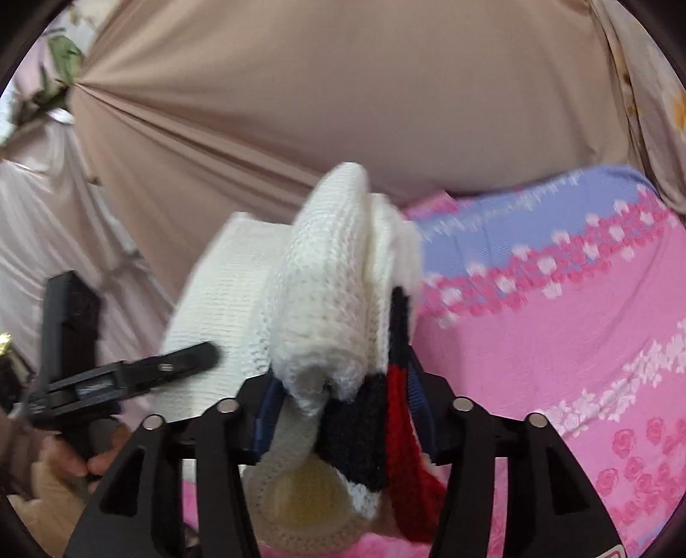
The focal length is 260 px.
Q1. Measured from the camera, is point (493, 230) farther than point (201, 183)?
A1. No.

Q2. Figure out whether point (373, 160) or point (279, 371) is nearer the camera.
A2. Point (279, 371) is closer to the camera.

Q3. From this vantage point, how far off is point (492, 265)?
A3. It's 17.0 inches away.

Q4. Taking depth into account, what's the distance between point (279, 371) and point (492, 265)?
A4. Looks like 18.2 inches.

